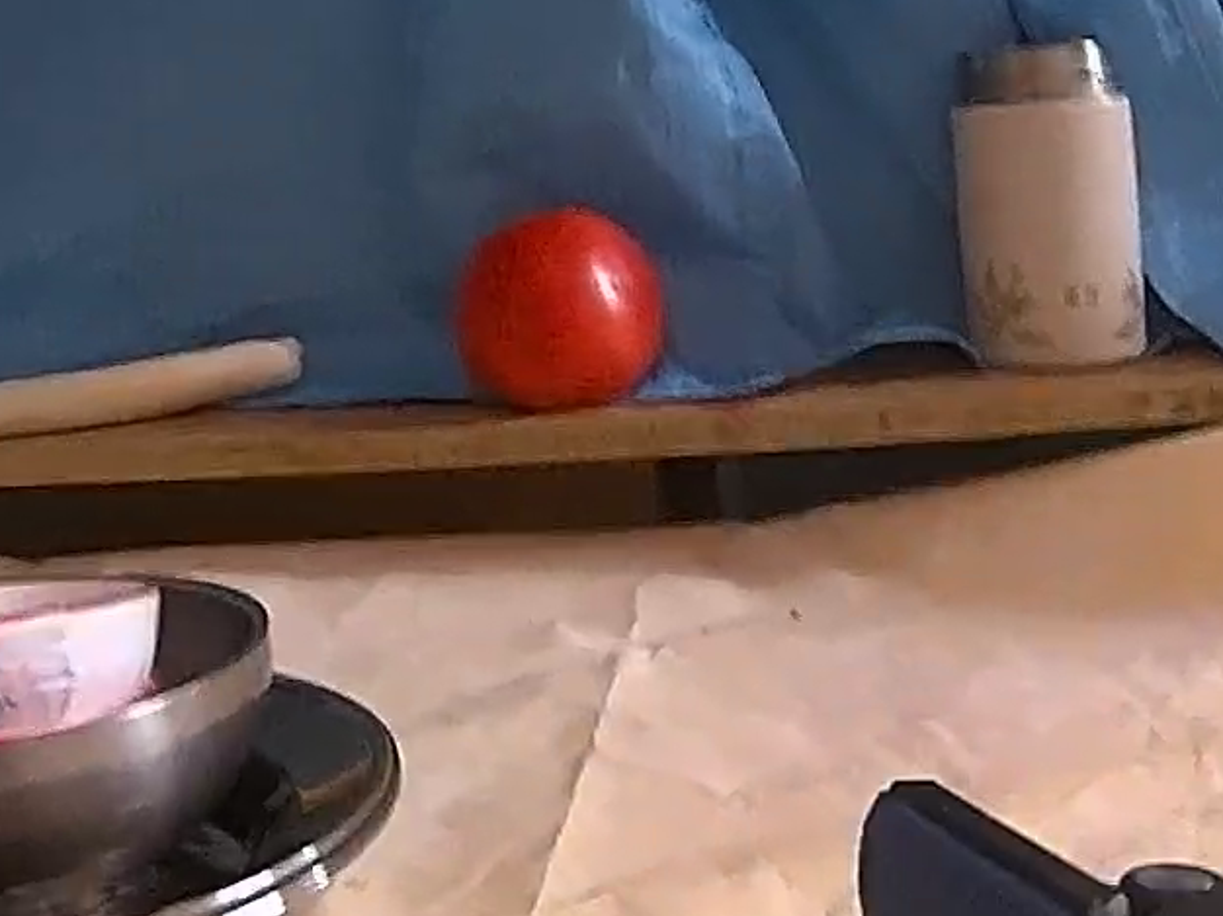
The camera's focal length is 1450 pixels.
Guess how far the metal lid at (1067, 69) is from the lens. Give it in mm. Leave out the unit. 443
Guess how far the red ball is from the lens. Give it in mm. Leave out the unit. 475
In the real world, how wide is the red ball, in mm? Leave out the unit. 69
